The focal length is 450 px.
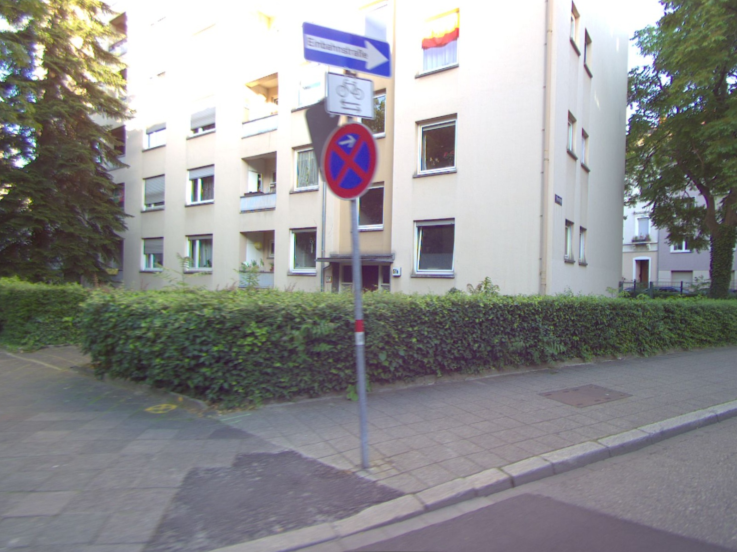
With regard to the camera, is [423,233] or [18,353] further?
[423,233]

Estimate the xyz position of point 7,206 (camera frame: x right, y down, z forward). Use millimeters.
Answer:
(-12754, -2387, 16915)

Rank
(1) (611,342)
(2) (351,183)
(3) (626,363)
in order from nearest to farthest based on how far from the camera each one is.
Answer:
(2) (351,183) < (3) (626,363) < (1) (611,342)

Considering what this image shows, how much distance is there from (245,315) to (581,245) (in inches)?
463

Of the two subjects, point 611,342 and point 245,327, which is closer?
point 245,327

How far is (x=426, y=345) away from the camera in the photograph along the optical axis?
249 inches

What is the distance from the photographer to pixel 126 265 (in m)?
23.4

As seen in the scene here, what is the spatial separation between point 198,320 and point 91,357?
9.78 ft

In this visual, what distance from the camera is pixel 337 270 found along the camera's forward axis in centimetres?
1517

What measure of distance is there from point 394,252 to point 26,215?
13915 mm

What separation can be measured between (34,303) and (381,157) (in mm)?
8396

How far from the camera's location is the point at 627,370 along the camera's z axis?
278 inches

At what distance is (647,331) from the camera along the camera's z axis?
9.33m

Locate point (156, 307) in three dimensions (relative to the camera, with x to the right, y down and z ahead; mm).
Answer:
(-2417, 347, 5356)

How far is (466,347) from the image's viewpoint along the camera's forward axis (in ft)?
22.2

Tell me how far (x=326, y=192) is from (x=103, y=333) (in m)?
4.17

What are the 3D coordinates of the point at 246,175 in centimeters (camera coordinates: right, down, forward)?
(-479, -385, 1840)

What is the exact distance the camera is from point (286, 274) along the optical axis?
16242mm

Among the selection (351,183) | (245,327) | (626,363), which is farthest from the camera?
(626,363)

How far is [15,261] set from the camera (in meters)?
17.6

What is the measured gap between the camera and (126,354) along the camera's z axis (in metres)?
5.85

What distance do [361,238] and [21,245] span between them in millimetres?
13169
